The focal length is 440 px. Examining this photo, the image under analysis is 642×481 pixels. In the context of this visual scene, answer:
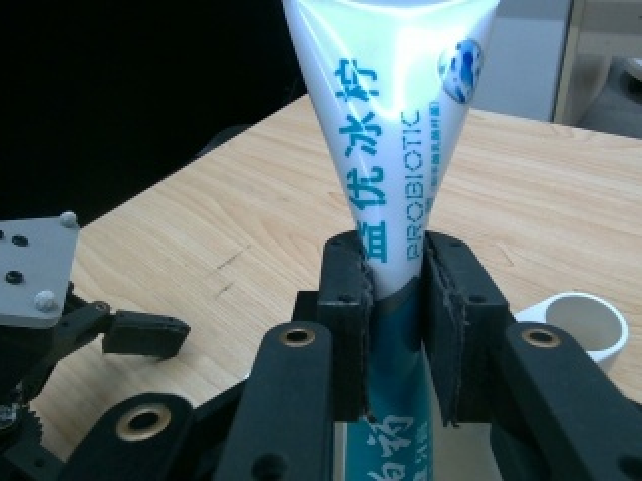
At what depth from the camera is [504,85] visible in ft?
4.401

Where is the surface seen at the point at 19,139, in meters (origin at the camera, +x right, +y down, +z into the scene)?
(-0.793, -0.268, 1.208)

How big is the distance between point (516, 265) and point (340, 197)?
14.8 cm

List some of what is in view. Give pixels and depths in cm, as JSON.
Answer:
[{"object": "toothpaste tube", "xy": [392, 121], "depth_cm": 7.7}]

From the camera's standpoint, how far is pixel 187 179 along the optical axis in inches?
16.64

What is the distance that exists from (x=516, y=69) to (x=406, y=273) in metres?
1.436

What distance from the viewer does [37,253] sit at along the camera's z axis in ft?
0.502

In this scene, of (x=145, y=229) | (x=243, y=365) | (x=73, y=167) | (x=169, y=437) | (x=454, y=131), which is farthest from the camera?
(x=73, y=167)

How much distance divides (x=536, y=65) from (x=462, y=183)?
1145mm

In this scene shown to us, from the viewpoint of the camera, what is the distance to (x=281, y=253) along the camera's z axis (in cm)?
31.6

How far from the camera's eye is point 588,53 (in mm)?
1157

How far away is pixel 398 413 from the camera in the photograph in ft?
0.305

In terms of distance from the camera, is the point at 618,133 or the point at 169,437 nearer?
the point at 169,437

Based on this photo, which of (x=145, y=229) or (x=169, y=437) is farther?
(x=145, y=229)

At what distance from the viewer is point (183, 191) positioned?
0.407 meters

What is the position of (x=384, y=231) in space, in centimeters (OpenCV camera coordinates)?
(1.2, -0.2, 8.4)

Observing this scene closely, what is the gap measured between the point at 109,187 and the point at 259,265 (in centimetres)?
132.1

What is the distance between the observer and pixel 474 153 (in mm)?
368
